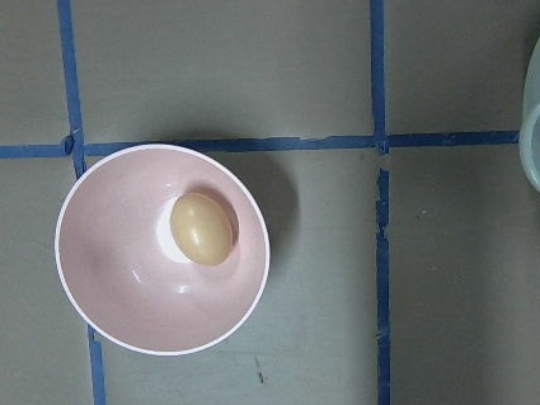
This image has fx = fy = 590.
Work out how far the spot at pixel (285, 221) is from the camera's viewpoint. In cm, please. 47 cm
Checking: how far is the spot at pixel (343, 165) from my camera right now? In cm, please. 46 cm
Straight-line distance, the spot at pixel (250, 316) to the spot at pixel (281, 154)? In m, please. 0.14 m
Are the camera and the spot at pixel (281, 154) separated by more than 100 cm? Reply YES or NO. NO
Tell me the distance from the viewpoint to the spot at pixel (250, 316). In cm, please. 48 cm
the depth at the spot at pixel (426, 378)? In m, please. 0.48 m
